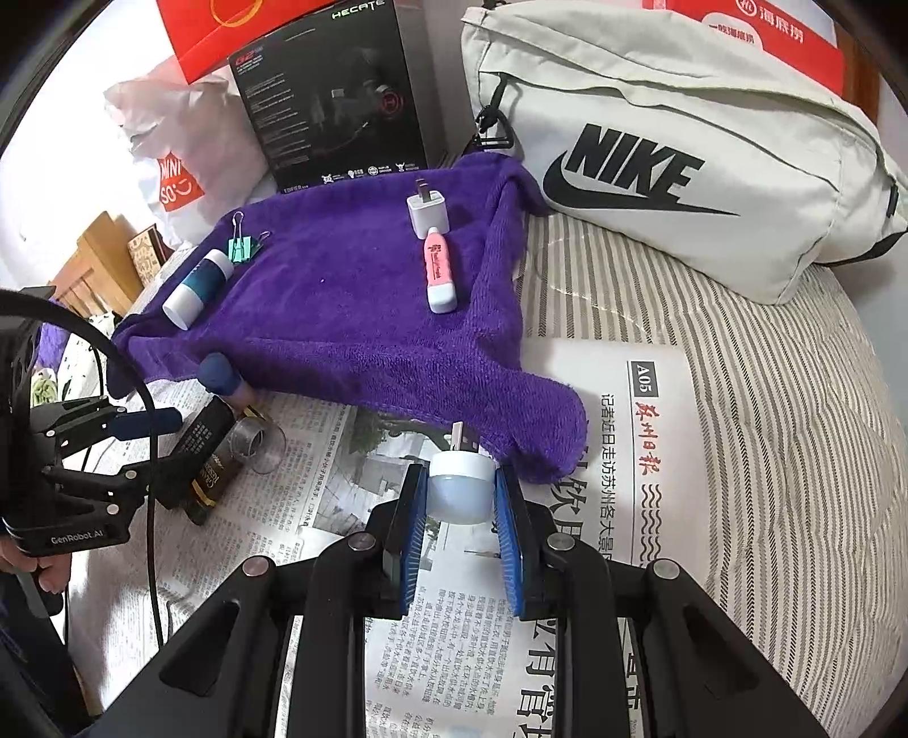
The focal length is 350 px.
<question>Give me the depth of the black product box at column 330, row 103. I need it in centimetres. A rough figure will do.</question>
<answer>26 centimetres</answer>
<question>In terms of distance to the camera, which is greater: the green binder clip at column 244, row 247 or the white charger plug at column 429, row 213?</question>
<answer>the green binder clip</answer>
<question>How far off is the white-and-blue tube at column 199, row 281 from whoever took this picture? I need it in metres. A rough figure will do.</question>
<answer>0.24 metres</answer>
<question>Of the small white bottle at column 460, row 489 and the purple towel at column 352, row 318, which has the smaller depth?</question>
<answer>the small white bottle</answer>
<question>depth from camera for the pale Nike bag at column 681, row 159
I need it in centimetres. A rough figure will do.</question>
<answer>15 centimetres</answer>
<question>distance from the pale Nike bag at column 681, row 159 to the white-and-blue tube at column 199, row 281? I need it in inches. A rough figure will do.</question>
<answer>15 inches</answer>
